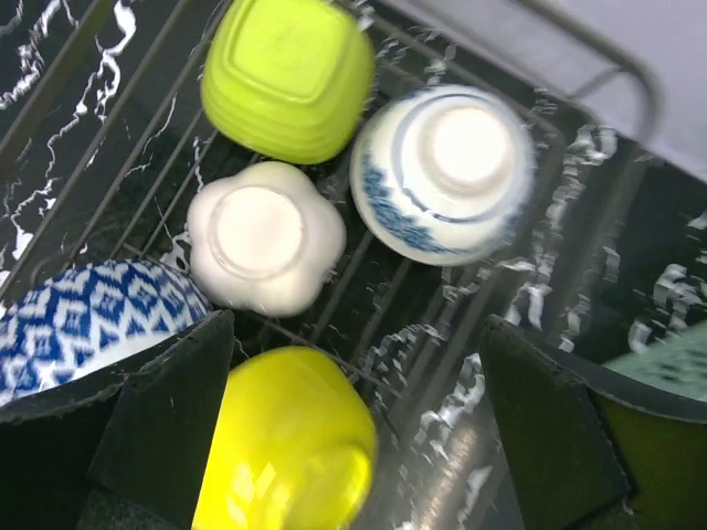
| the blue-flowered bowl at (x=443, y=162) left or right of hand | Right. |
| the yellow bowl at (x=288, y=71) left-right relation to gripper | Left. |
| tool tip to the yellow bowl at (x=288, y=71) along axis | 16 cm. |
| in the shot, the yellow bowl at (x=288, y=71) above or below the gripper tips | Above. |
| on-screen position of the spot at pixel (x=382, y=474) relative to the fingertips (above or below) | Below. |
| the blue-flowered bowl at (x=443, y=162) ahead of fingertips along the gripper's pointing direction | 11 cm. |
